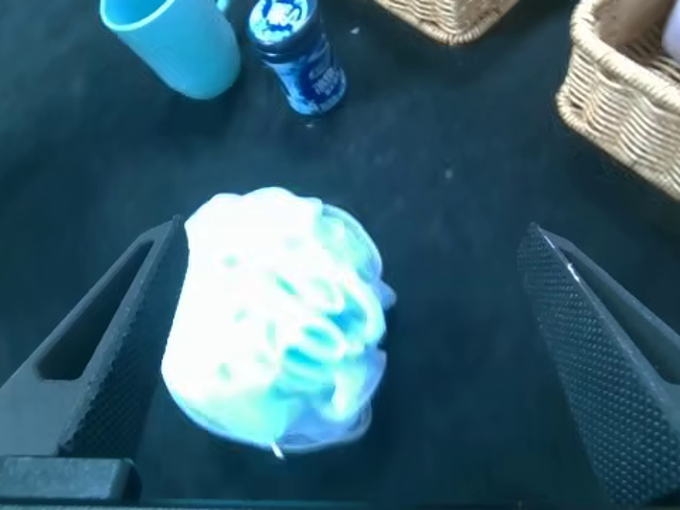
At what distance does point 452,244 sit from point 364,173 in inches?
3.29

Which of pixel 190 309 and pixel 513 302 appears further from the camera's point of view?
pixel 513 302

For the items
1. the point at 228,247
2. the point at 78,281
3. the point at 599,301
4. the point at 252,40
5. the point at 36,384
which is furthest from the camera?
the point at 78,281

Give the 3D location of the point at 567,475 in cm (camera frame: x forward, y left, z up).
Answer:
(23.8, -11.6, -11.3)

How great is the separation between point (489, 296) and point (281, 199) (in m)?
0.139

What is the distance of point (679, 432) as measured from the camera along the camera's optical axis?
0.074 m

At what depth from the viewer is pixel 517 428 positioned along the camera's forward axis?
25.1cm

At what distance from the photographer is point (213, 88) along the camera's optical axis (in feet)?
1.289

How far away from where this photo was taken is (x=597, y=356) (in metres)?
0.096

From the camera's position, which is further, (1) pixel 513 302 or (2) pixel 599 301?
(1) pixel 513 302

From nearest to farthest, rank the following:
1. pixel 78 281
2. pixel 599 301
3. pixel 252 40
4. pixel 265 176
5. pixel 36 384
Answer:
1. pixel 36 384
2. pixel 599 301
3. pixel 252 40
4. pixel 265 176
5. pixel 78 281

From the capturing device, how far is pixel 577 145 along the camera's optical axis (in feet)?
0.965

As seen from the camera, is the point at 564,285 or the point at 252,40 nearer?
the point at 564,285

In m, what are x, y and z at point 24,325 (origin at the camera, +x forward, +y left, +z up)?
(0.388, 0.277, -0.062)

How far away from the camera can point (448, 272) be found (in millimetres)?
292

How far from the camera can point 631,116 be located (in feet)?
0.826

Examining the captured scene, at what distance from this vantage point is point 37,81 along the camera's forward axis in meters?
0.500

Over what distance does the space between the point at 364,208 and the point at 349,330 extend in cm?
12.3

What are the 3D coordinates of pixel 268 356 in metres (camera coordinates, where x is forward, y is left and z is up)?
(0.207, 0.033, -0.046)

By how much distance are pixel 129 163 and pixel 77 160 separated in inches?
2.72

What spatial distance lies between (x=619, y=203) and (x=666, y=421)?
9.22 inches

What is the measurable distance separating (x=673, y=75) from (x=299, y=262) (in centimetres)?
25.5

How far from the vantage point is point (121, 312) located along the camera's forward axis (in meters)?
0.094
